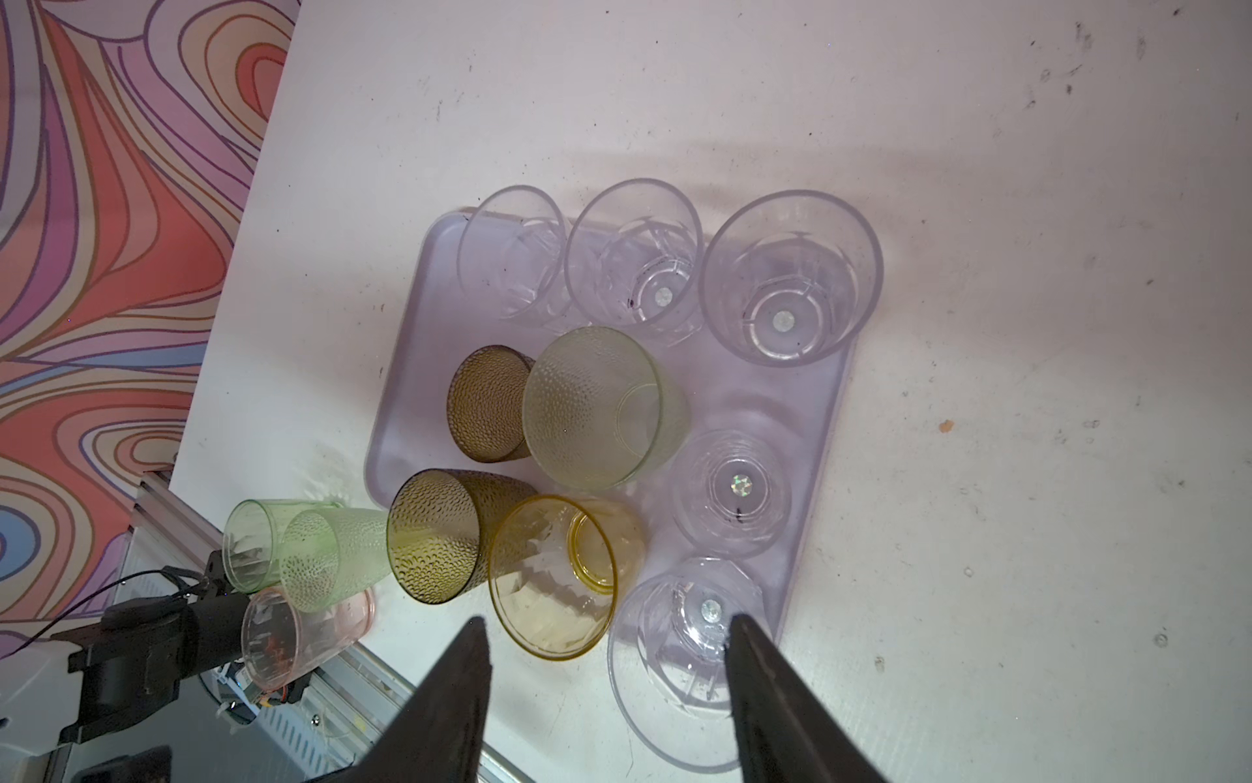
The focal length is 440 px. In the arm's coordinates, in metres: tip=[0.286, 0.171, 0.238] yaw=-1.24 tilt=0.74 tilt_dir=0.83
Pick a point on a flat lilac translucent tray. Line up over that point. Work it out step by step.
Flat lilac translucent tray: at (413, 353)
Going straight down, the gripper lands at: (725, 523)
Gap right in the image ≈ -0.289 m
Gap up in the image ≈ 0.138 m
Image right, in the arm's axes = (cos(yaw), sin(yaw)) = (cos(-1.24), sin(-1.24)) = (0.325, -0.946)
Image up, in the arm's axes = (-sin(yaw), cos(yaw)) = (0.946, 0.325)
Move = gap right · image right + gap up · image up = -0.289 · (0.325, -0.946) + 0.138 · (0.946, 0.325) = (0.037, 0.318) m
Goal = tip + move = (0.286, 0.171) + (0.037, 0.318) = (0.323, 0.489) m
Distance to move = √(0.037² + 0.318²) = 0.320 m
Lined up before the move (within 0.02 m)? 0.320 ≥ 0.02, so no
